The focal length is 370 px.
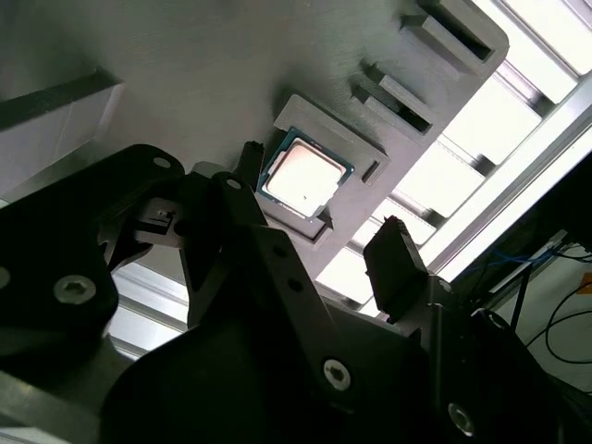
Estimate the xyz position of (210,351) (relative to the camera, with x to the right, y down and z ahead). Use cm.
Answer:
(-1.6, 2.4, 6.7)

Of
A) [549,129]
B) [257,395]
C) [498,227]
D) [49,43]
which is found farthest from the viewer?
[498,227]

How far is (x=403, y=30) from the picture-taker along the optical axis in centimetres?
16.1

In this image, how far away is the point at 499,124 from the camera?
0.625 ft

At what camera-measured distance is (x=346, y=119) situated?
0.18 metres

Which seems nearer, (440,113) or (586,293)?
(440,113)

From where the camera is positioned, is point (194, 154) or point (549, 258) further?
point (549, 258)

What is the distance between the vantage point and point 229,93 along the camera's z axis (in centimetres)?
17.3

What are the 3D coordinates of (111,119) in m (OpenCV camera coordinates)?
(-0.090, -0.049, 0.178)

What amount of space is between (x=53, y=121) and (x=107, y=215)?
6.9cm

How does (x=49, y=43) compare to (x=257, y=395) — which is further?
(x=49, y=43)

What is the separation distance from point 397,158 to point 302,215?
5.8 cm

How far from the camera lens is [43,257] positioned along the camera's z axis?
2.61 inches

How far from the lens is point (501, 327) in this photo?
0.11m

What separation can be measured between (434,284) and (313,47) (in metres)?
0.12

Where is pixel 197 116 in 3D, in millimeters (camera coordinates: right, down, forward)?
(-48, -51, 178)

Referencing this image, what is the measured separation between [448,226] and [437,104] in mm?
78

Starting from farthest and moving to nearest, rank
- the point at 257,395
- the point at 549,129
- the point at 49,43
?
1. the point at 549,129
2. the point at 49,43
3. the point at 257,395

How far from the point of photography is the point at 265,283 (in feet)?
0.26

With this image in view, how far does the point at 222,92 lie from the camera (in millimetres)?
173

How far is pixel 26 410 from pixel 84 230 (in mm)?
35

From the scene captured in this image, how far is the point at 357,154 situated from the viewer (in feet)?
0.59

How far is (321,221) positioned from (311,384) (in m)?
0.14
